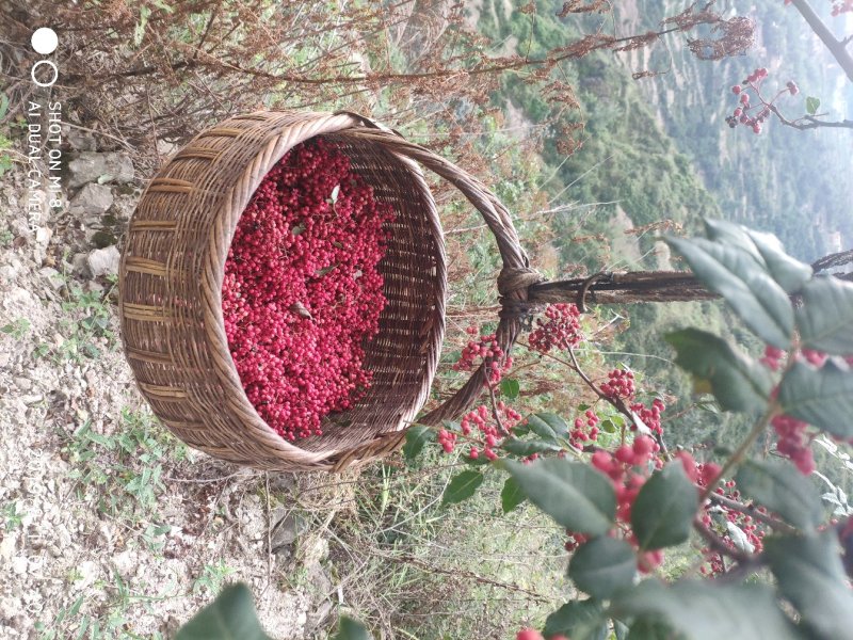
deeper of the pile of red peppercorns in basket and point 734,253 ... The pile of red peppercorns in basket.
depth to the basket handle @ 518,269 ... 82 cm.
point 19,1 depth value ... 85 cm.
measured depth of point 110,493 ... 89 cm.
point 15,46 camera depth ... 87 cm.
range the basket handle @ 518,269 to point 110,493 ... 47 cm.
